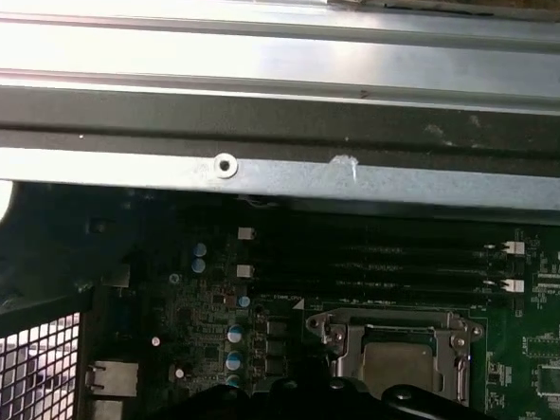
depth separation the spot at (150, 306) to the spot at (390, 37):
0.038 metres
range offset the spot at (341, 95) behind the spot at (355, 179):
0.183 metres
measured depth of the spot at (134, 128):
0.072 metres
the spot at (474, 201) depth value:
0.072 metres
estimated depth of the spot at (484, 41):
0.254 metres
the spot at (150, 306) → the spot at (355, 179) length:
0.181 metres
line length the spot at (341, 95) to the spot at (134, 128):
0.205 metres
